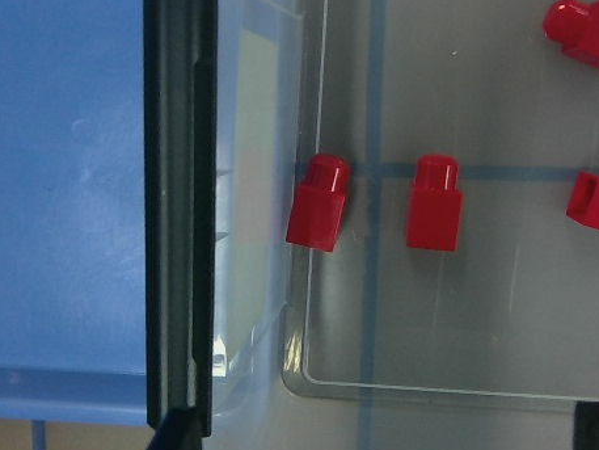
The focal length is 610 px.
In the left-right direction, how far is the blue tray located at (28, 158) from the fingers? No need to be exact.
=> 0.22 metres left
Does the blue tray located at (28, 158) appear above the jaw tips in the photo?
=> yes
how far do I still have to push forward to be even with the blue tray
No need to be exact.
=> about 0.25 metres
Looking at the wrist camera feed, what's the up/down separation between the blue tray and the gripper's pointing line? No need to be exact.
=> 0.06 metres up
